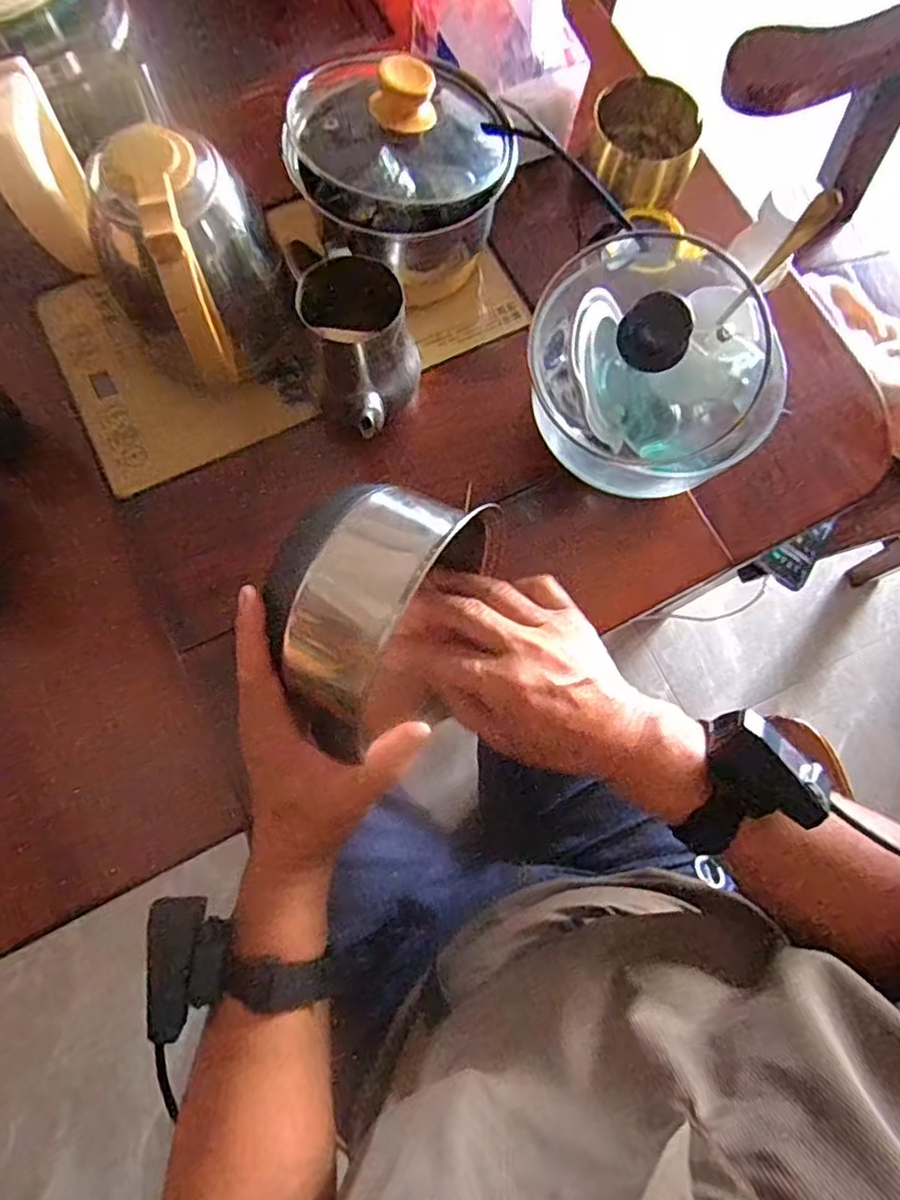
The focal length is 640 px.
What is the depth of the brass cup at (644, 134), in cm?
54.4
